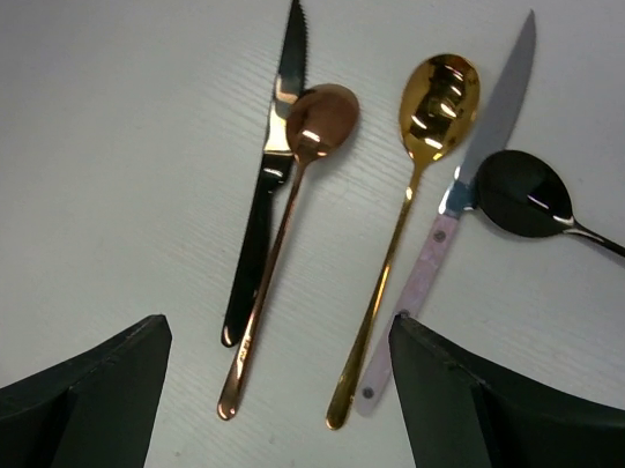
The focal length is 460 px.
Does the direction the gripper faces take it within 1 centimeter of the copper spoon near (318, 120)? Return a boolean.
False
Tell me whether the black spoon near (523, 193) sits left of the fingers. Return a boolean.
False
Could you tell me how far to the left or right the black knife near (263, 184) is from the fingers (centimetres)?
0.9 left
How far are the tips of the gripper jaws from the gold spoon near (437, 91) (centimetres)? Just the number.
15.8
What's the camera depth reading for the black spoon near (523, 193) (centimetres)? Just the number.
22.3
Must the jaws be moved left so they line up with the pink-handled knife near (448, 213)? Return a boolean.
False
